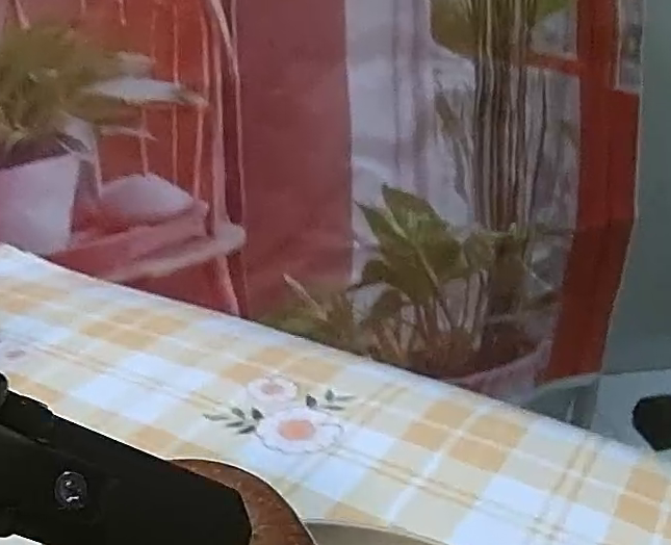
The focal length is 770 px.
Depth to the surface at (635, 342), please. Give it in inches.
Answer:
54.6 inches
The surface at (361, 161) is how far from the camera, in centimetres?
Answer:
76.7 centimetres
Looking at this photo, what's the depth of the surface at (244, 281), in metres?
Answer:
0.760 metres
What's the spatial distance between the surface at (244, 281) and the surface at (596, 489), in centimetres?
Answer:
48.9 centimetres
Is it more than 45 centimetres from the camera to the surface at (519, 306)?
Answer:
yes
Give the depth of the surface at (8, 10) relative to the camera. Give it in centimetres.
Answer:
57.4 centimetres
